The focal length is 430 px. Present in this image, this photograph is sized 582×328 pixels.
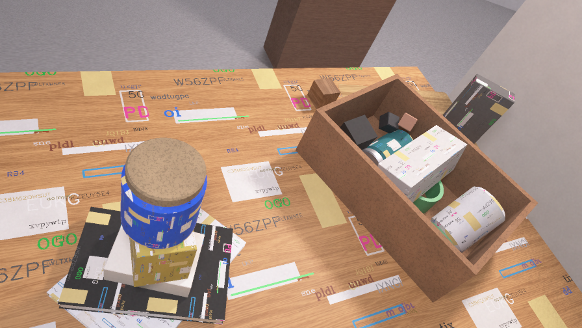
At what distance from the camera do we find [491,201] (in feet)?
2.452

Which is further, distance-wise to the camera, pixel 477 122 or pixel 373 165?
pixel 477 122

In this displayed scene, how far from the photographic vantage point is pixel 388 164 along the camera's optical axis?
2.484ft

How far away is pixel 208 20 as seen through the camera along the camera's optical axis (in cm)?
234.9

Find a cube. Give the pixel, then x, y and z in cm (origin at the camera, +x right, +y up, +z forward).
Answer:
[360, 131], at (13.0, 6.0, 80.2)

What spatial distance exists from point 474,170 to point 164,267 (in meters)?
0.645

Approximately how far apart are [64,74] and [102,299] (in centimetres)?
45.6

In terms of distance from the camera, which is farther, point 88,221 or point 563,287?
point 563,287

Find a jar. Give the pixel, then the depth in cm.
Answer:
[162,192], 42.3 cm

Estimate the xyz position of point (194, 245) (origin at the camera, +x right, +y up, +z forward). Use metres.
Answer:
(-0.116, -0.098, 0.513)

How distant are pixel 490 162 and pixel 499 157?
0.501 m

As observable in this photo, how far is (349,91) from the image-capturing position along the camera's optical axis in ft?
3.417

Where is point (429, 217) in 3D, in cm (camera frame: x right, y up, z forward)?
(28.1, -10.8, 86.7)

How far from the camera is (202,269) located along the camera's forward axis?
24.75 inches

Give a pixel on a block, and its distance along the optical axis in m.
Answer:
(388,122), 0.860 m

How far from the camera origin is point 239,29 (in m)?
2.387

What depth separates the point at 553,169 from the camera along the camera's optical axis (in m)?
1.149

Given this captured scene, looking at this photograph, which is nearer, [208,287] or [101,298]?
[101,298]

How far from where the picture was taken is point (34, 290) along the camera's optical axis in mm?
569

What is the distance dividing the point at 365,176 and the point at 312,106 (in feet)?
0.901
